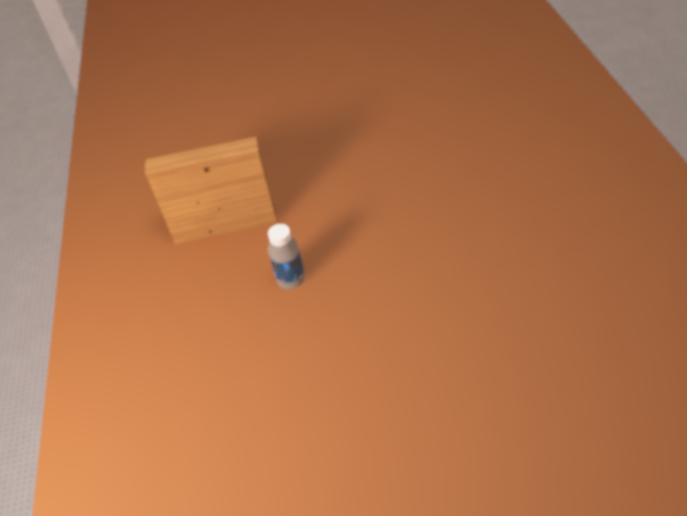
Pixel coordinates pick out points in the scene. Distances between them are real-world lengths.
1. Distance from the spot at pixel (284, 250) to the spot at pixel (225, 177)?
16cm
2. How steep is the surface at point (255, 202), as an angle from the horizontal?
90°
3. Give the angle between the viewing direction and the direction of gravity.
43°
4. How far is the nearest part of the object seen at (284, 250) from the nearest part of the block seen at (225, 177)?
10cm
